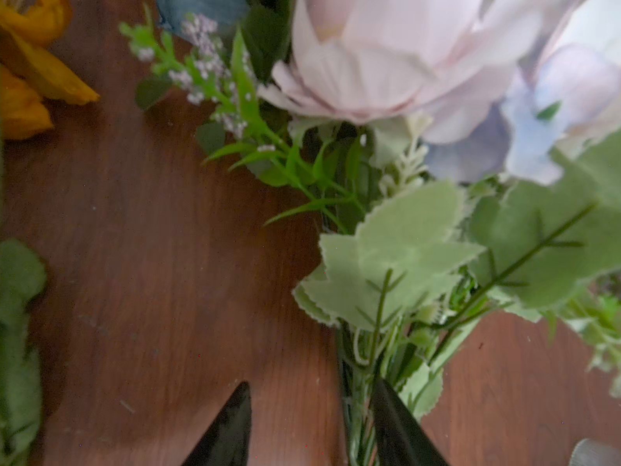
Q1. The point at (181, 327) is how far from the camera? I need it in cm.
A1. 11.6 cm

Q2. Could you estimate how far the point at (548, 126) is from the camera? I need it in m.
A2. 0.060 m

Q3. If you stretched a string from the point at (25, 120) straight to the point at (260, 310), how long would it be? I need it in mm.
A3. 115 mm

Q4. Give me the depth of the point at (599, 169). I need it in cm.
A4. 6.3 cm

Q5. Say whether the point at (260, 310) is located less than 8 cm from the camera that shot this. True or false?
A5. false

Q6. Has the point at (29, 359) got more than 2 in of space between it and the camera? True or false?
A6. true

